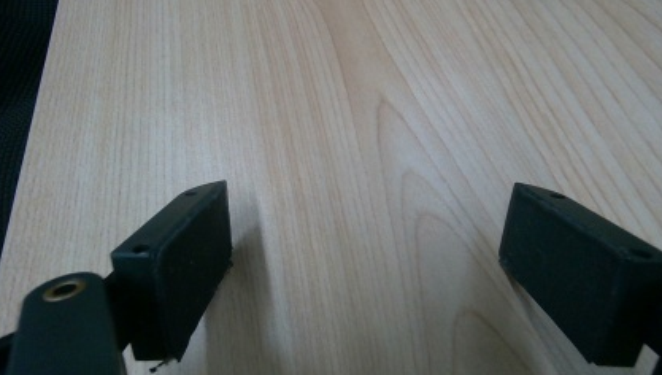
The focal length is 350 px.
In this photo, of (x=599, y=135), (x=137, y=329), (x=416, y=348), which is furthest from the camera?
(x=599, y=135)

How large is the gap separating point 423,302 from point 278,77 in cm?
9.8

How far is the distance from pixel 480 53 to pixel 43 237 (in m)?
0.170

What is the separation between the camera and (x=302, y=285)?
0.324ft

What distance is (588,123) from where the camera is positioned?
0.124 m

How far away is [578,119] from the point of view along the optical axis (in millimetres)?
125

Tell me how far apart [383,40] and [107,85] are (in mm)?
114

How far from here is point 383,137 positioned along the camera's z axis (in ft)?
0.401

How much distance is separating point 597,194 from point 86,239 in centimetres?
16.3

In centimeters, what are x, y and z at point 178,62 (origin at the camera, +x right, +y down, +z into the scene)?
(-6.3, -5.1, 14.1)

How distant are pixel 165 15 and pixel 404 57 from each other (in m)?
0.109

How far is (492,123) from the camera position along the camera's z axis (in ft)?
0.409

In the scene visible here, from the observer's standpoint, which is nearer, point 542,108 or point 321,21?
point 542,108

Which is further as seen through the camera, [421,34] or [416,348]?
[421,34]

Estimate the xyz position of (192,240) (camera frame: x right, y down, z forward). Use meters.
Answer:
(-0.029, 0.011, 0.071)

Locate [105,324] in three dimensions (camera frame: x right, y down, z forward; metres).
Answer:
(-0.033, 0.020, 0.050)

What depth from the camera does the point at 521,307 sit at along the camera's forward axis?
9.5 cm

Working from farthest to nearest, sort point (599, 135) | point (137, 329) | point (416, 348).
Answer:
point (599, 135) > point (416, 348) > point (137, 329)

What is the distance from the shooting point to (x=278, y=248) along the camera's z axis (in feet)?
0.341

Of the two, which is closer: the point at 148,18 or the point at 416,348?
the point at 416,348

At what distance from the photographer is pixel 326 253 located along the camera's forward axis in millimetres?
103

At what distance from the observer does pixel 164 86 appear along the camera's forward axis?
0.443 feet

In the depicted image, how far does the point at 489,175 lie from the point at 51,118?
0.524ft
